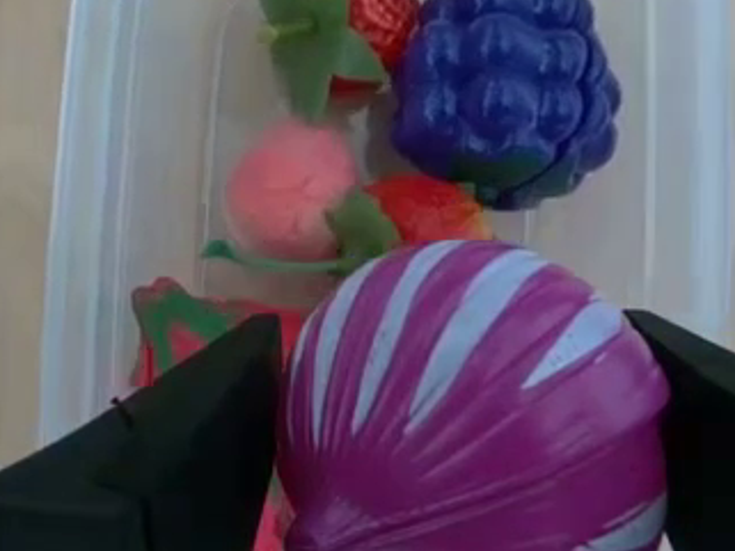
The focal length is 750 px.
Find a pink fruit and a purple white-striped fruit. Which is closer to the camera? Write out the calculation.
Pink fruit: pixel (289, 184), depth ≈ 15.1 cm
Purple white-striped fruit: pixel (470, 430), depth ≈ 7.9 cm
Comparison: 7.9 < 15.1
Closer to the camera: purple white-striped fruit
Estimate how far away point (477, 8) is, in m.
0.153
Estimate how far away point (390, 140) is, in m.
0.163
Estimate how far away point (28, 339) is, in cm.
17.0
